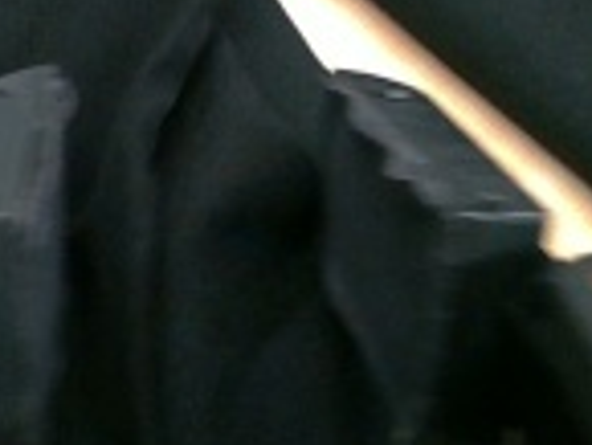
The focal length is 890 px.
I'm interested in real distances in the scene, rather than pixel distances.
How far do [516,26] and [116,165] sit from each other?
0.245 feet

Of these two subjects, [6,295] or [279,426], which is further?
[279,426]

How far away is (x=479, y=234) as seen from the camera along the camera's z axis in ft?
0.255

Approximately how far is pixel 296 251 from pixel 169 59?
0.121 feet

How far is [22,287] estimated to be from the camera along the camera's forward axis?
0.076m

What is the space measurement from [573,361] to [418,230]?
0.017m

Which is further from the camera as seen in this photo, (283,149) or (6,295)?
(283,149)

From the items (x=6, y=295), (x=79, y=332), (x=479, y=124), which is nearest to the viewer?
(x=6, y=295)

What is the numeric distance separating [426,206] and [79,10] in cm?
7.3

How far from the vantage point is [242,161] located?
0.389ft

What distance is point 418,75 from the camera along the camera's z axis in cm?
15.4

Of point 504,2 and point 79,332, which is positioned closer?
point 79,332

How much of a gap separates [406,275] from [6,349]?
0.037 meters

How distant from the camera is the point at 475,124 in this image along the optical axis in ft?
0.490

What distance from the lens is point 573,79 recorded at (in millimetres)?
151

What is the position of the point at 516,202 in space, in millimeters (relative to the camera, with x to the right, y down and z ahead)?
(18, -2, 80)

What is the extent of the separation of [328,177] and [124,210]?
0.086 ft

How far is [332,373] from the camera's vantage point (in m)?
0.106

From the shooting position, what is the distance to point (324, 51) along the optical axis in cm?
15.0

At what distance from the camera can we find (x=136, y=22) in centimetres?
13.2

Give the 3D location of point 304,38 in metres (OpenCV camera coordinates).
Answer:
(0.001, -0.028, 0.138)

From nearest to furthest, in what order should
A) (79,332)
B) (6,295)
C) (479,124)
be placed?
(6,295) → (79,332) → (479,124)

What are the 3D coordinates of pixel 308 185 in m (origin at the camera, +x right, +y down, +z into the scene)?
(0.001, -0.005, 0.118)
